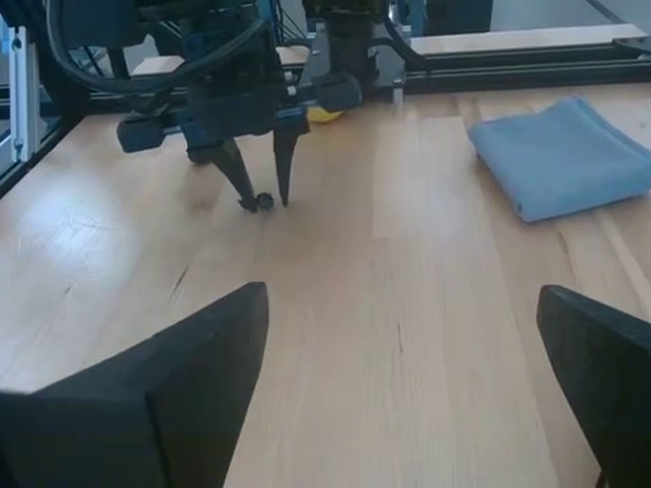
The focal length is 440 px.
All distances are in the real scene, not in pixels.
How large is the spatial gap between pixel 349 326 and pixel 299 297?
0.147ft

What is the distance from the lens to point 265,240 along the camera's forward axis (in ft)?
1.192

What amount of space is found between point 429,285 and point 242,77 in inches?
7.30

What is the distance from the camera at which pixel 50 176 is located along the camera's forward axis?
1.582 ft

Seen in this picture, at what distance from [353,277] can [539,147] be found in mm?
196

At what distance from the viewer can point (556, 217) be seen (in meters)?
0.334

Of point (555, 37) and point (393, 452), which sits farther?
point (555, 37)

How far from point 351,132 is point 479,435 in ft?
1.099

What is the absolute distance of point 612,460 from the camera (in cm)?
7.8

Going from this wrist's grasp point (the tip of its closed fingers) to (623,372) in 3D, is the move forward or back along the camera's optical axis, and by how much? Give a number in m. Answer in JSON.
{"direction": "back", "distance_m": 0.033}

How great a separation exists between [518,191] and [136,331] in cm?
29.7

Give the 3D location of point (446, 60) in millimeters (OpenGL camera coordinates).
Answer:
(151, 229, -537)

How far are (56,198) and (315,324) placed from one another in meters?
0.315

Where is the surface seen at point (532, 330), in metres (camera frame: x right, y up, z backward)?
(0.130, -0.054, -0.266)

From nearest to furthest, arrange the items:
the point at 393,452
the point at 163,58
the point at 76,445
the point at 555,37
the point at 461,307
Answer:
the point at 76,445 → the point at 393,452 → the point at 461,307 → the point at 555,37 → the point at 163,58

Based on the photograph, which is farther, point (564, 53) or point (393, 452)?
point (564, 53)

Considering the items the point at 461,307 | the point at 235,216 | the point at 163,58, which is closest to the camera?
the point at 461,307

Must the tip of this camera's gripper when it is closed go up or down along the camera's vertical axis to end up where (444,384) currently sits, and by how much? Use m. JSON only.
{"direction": "down", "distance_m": 0.062}

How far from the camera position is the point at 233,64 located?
288mm

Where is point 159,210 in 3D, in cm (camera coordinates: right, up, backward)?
(-15.0, 3.0, -41.3)

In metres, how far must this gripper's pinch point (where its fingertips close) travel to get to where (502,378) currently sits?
0.172

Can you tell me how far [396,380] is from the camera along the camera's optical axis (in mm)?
256

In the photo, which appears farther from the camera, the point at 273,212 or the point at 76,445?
the point at 273,212

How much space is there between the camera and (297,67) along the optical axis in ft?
1.914

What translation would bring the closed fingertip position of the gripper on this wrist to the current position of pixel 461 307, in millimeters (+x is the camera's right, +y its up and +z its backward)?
(71, -23, -179)

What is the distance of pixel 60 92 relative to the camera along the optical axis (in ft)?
1.845

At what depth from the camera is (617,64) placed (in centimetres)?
47.3
